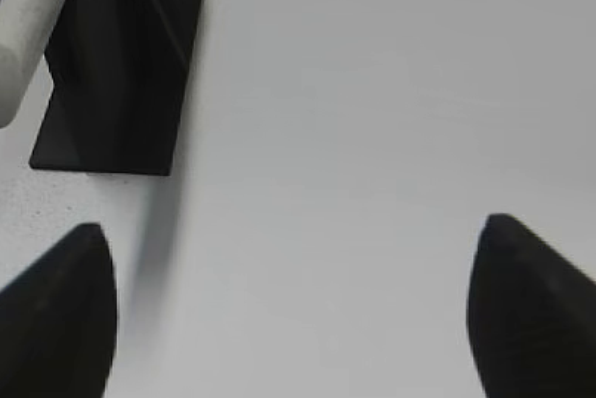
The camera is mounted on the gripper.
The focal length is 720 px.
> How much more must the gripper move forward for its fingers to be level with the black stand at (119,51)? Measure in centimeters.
27.5cm from the fingertips.
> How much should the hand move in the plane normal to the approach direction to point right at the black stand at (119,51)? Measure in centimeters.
It's 9.1cm to the left and 5.0cm down in the gripper's frame.
